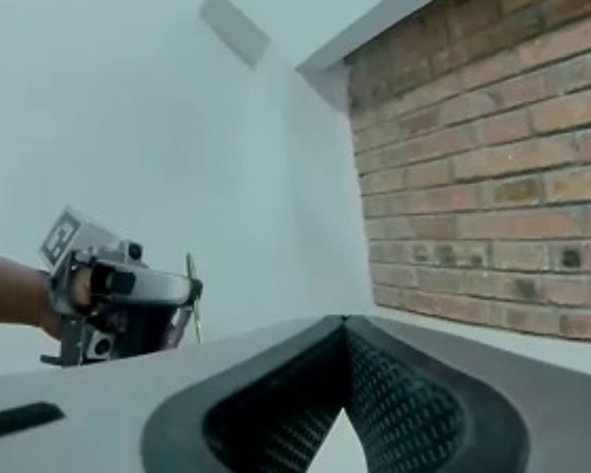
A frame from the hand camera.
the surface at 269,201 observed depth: 31.7 inches.
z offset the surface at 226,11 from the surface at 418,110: 4.9 inches.
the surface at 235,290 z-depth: 31.2 inches.
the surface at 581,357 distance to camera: 15.1 inches.
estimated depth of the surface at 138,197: 28.6 inches.
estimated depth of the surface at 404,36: 24.5 inches.
